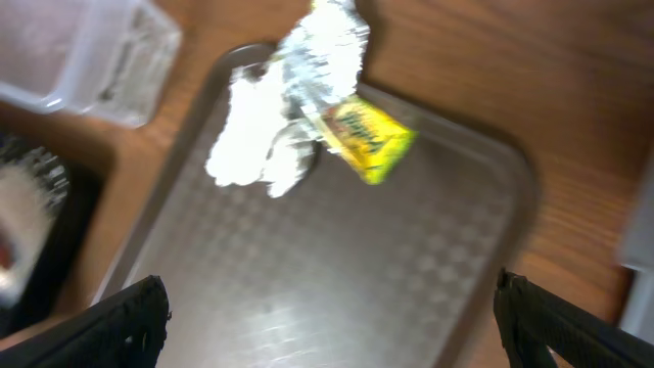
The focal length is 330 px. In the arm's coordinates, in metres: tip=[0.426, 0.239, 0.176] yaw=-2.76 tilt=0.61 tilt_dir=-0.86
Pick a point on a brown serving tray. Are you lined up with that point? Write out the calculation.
Brown serving tray: pixel (332, 276)
Where the gripper would land if lowered straight down: (375, 257)
Gap right in the image ≈ -0.036 m
Gap up in the image ≈ -0.017 m
Image right, in the arm's axes = (cos(yaw), sin(yaw)) = (cos(-2.76), sin(-2.76)) = (-0.928, -0.372)
Image up, in the arm's axes = (-sin(yaw), cos(yaw)) = (0.372, -0.928)
Move = gap right × image right + gap up × image up = -0.036 × (-0.928, -0.372) + (-0.017) × (0.372, -0.928) = (0.027, 0.029) m
New position = tip + move = (0.426, 0.239) + (0.027, 0.029) = (0.453, 0.268) m
Distance to move = √(0.027² + 0.029²) = 0.040 m
Lined up (within 0.02 m)? 0.040 ≥ 0.02, so no
